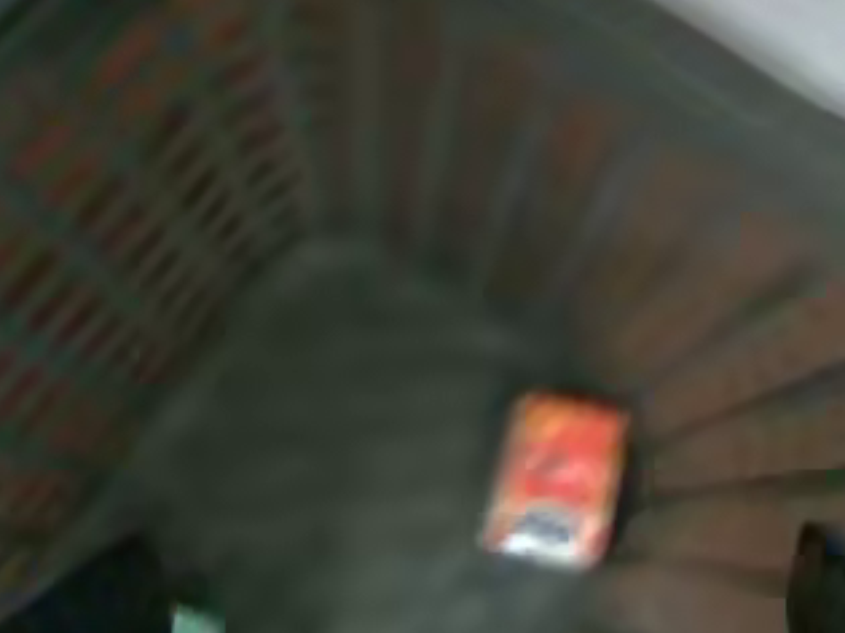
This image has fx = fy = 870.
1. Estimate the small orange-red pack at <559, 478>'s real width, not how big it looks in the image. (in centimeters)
6.2 cm
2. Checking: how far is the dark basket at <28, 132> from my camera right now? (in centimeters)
25.2 cm
